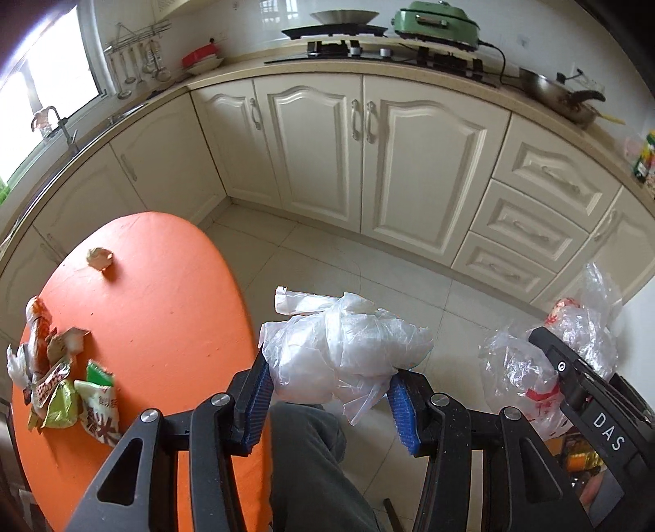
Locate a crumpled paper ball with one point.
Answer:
[99, 258]

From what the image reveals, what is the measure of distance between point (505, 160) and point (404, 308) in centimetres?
68.3

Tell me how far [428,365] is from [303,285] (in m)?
0.61

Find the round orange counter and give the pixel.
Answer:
(164, 311)

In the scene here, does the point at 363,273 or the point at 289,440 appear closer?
the point at 289,440

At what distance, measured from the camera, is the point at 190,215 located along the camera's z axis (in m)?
1.17

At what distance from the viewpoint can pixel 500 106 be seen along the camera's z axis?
0.41 metres

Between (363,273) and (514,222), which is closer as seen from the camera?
(514,222)

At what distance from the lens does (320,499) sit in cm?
26.7

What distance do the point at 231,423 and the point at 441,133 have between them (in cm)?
79.8

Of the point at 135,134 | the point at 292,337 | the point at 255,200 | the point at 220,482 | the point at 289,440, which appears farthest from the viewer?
the point at 255,200

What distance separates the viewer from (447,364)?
85.9 centimetres

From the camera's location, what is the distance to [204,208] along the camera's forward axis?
4.068ft

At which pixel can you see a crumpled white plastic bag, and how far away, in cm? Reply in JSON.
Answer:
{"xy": [344, 348], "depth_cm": 9.4}

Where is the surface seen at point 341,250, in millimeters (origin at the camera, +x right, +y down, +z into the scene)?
(60, -166, 1169)

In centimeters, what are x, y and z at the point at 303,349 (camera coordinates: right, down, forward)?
(-1.0, 2.5, 9.8)

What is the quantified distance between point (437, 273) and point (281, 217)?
2.764 ft

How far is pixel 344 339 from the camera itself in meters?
0.10

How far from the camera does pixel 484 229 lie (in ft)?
2.53

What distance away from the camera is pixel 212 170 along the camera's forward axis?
1.18m
